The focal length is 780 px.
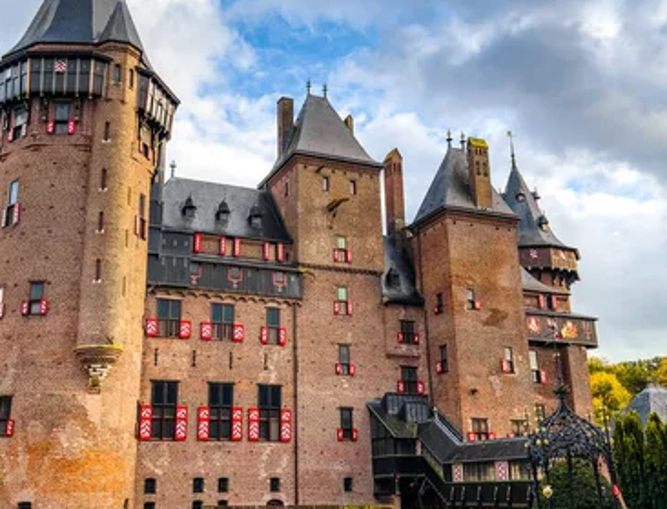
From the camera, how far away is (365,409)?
3898cm

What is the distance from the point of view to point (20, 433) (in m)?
29.2

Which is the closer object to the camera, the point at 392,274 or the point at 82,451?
the point at 82,451

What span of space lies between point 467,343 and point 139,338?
16624mm

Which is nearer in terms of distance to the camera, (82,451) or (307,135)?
(82,451)

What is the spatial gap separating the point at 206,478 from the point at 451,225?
18086 millimetres

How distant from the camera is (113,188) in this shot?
32260mm

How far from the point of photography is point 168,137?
121 ft

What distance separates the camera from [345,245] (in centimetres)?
4078

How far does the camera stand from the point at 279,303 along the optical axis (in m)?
38.3

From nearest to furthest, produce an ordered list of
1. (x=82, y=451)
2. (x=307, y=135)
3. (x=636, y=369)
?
(x=82, y=451)
(x=307, y=135)
(x=636, y=369)

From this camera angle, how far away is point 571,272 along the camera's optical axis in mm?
52980

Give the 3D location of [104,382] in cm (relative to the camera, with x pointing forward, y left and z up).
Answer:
(3056, 910, -507)

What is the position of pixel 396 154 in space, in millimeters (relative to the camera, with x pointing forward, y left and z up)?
(46968, -3727, 6015)

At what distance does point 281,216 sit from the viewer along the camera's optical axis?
41709mm

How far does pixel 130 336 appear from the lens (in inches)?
1274

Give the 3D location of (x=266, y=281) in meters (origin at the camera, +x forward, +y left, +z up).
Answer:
(38.26, 3.29, -1.34)

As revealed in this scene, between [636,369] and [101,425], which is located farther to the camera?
[636,369]

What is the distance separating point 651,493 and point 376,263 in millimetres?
17536

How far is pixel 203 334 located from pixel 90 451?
832 cm

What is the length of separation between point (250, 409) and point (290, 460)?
3053 mm

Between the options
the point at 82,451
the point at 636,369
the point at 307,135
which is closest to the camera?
the point at 82,451

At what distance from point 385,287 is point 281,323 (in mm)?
6788
